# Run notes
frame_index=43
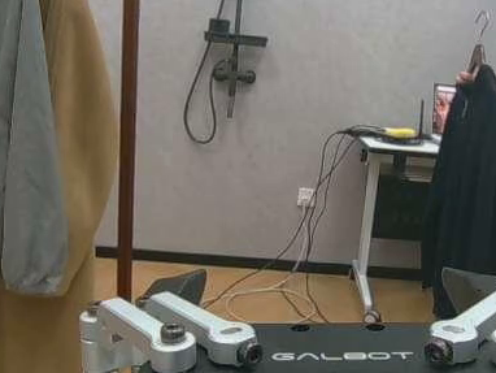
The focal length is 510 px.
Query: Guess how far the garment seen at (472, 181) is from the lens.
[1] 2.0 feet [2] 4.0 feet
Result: 2
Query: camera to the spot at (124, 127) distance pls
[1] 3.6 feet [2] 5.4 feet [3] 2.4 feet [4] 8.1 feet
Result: 2
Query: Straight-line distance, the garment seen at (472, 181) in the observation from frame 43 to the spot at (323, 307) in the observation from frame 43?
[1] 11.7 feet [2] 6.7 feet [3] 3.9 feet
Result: 3
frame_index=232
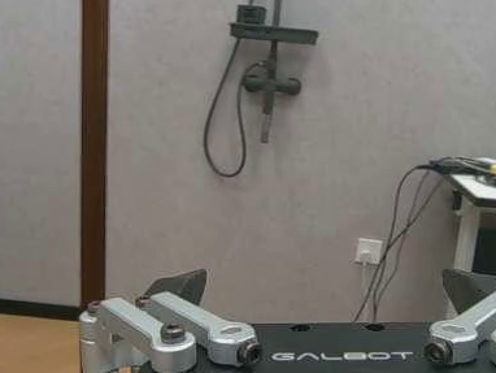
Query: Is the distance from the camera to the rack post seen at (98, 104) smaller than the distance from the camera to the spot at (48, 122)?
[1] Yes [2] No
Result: 1
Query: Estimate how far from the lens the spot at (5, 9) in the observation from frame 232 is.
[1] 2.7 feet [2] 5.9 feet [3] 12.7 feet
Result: 2
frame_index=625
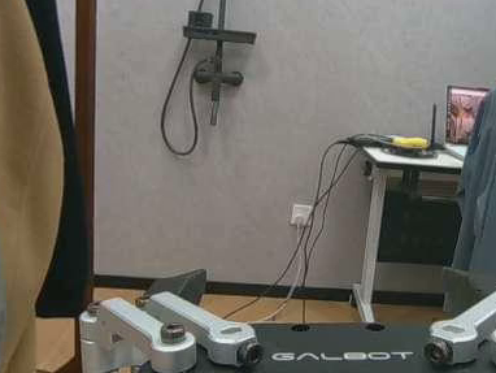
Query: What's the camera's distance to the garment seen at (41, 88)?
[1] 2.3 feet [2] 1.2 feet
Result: 1
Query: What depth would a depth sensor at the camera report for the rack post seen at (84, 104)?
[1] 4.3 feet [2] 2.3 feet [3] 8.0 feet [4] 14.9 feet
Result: 1
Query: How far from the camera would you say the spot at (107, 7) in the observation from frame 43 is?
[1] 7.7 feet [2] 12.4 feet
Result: 1
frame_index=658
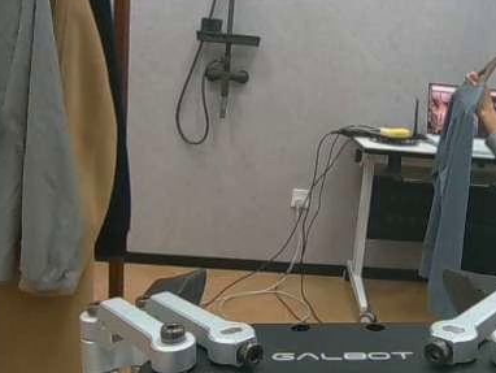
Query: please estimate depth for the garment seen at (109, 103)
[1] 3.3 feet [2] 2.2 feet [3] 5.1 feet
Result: 1
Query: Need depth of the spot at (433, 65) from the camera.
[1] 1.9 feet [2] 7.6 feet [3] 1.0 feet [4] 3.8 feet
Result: 2
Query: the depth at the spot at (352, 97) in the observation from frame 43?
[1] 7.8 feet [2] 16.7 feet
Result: 1
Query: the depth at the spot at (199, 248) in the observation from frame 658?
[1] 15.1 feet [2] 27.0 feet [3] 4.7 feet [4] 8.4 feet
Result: 4
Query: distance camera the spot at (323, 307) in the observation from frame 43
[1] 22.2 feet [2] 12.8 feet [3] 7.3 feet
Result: 3
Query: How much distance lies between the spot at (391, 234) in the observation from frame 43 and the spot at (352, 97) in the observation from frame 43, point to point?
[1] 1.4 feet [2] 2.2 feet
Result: 2
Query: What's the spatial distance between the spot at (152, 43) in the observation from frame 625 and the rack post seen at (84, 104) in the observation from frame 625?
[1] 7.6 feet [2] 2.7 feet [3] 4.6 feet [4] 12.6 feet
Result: 2
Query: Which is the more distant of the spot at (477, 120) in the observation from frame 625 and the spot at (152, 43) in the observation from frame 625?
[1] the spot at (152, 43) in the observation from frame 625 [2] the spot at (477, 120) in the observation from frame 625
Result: 1
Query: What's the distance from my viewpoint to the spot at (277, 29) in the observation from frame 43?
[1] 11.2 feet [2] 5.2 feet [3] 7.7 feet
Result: 3
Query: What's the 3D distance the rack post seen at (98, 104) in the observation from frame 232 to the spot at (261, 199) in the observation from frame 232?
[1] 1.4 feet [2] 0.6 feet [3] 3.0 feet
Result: 3
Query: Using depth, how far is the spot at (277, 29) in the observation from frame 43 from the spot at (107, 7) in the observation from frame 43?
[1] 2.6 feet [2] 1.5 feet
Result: 1
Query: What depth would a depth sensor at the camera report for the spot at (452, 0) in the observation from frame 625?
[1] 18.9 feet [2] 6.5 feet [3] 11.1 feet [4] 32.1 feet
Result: 2
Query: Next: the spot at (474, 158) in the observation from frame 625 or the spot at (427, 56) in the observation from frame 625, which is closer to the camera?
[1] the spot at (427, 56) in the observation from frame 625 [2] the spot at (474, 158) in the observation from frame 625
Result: 2
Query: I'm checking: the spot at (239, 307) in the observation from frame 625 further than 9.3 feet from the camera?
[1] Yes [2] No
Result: 2
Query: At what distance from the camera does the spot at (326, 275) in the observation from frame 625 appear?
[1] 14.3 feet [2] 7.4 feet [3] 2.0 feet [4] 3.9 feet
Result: 2
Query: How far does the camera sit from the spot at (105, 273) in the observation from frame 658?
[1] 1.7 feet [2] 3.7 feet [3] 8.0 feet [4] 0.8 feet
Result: 3
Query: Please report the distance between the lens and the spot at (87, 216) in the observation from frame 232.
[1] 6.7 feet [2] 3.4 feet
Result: 2
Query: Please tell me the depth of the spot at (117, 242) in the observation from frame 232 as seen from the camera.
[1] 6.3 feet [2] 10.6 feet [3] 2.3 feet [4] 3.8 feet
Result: 1
